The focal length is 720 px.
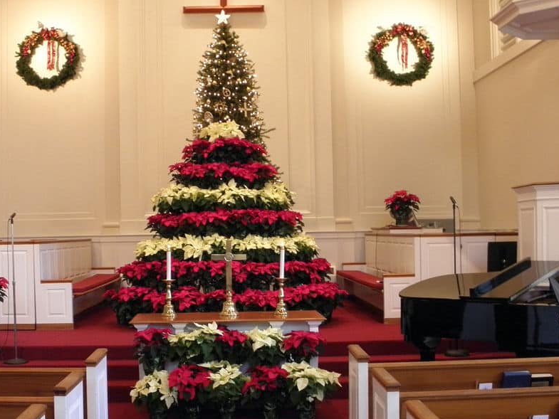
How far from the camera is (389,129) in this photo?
11889 mm

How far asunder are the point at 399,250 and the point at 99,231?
493 cm

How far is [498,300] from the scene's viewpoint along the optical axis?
501 cm

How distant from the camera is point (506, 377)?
147 inches

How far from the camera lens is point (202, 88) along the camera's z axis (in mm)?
10488

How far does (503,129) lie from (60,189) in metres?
6.84

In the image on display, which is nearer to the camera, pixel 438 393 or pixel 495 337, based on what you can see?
pixel 438 393

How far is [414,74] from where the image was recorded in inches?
464

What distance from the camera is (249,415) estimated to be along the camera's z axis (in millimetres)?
5423

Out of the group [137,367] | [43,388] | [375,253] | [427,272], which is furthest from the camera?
[375,253]

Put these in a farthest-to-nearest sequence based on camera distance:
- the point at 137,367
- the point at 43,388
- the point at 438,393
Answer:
the point at 137,367, the point at 43,388, the point at 438,393

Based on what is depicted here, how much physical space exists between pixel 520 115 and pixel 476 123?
1.79m

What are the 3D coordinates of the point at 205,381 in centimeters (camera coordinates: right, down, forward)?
(-53, 124, 506)

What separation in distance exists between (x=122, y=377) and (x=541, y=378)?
376 cm

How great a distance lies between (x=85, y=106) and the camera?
11.5 m

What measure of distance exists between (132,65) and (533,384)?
8913mm

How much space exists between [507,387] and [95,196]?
8816mm

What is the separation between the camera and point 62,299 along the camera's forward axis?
802 cm

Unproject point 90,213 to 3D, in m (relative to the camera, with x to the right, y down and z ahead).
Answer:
(-3.06, 0.07, 11.39)

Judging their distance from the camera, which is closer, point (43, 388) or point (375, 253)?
point (43, 388)

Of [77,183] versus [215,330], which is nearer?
[215,330]

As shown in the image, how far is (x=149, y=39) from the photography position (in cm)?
1133

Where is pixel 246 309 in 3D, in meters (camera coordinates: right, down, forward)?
(-0.31, 0.92, 6.53)
